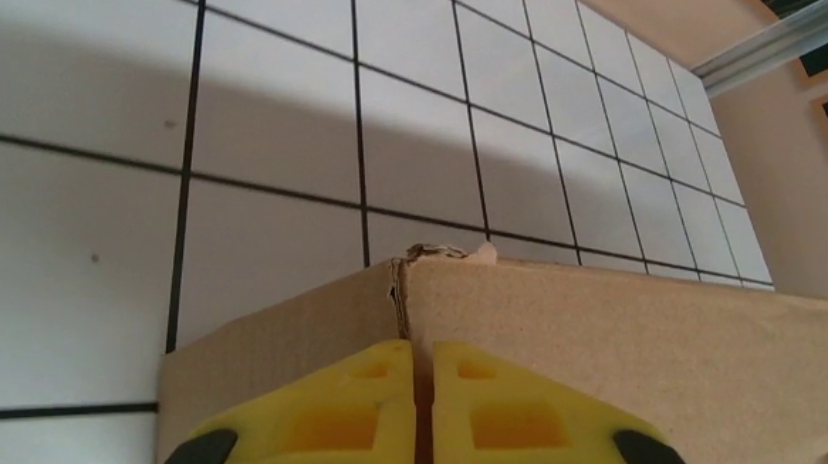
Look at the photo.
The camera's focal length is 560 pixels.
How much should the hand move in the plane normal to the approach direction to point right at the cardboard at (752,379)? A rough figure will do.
right by 4 inches, then down by 2 inches
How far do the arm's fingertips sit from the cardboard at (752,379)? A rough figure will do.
around 4 inches
